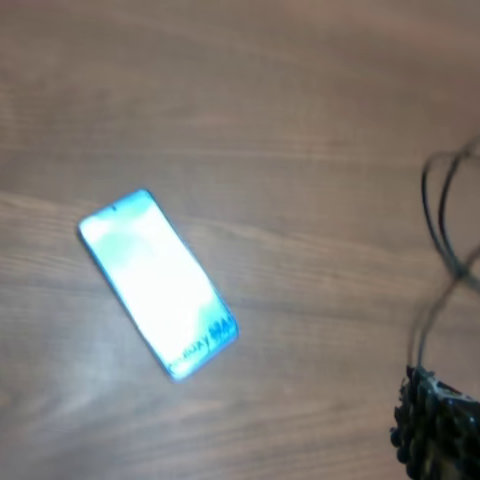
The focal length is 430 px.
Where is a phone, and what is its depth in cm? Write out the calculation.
Location: (176, 307)
Edges: (110, 206), (208, 358)
Size in the image = sqrt((208 - 110)**2 + (358 - 206)**2) = 181 px
Actual size ~ 15.9 cm
Depth = focal length * actual size / size in the image = 430 * 15.9 / 181 = 37.8 cm
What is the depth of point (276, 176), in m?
0.459
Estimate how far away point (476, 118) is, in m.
0.583
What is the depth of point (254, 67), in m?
0.492
